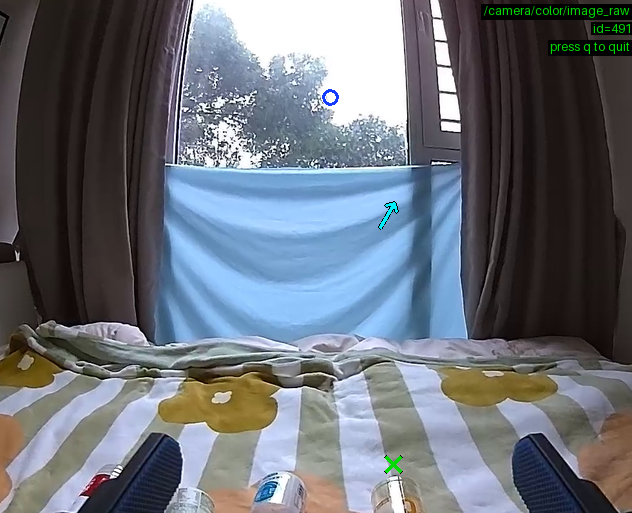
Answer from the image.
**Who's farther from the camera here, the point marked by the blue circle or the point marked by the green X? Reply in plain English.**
My answer is the point marked by the blue circle.

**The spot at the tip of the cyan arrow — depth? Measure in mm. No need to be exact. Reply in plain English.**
That's 1337 millimeters.

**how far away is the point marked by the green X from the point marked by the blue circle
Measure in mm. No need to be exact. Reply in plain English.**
~1236 millimeters

